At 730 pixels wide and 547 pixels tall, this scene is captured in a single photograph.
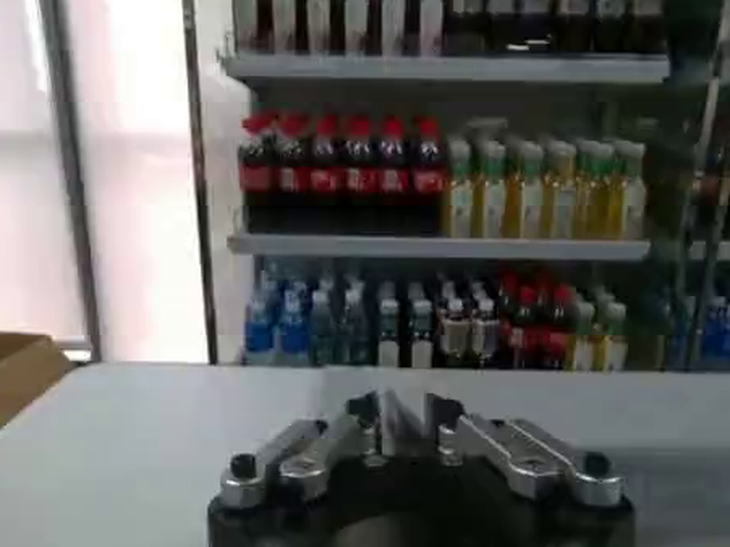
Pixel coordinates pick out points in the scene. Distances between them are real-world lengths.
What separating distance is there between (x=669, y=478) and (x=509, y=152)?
95.1 cm

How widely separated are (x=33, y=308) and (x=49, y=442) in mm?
1859

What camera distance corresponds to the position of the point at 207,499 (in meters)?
0.269

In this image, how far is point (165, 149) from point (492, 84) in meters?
1.032

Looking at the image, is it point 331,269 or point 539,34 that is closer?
point 539,34

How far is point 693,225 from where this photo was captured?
101.4 centimetres

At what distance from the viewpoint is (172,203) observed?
69.55 inches

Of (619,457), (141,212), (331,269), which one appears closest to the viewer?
(619,457)

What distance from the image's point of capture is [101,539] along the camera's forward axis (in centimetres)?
24.2

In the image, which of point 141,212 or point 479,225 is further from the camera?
point 141,212

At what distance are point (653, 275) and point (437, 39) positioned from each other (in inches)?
26.21

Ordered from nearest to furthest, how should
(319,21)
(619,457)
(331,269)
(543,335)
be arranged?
(619,457) < (319,21) < (543,335) < (331,269)

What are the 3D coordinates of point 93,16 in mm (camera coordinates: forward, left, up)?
(1612, 820, 774)

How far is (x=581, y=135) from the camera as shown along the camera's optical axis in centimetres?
142.3

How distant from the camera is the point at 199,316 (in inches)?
74.13

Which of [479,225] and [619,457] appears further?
[479,225]

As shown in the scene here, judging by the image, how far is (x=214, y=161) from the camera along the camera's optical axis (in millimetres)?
1067

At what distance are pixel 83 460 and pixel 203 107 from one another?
825mm

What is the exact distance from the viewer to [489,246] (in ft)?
3.642

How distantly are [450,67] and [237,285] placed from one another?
24.96 inches

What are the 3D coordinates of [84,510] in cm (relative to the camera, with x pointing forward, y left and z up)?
(26.0, 13.7, -11.6)

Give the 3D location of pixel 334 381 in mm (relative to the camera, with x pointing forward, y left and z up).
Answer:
(388, 22, -78)

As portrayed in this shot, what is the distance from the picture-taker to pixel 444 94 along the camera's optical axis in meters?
1.382
